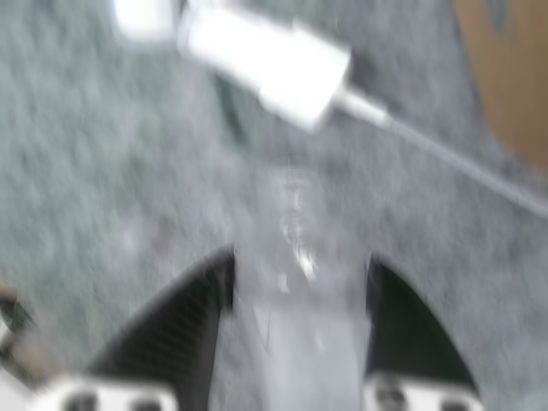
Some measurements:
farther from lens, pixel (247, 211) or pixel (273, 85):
Pixel (247, 211)
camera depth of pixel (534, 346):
164 millimetres
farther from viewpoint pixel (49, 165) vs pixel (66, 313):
Pixel (66, 313)
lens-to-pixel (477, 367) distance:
171 millimetres
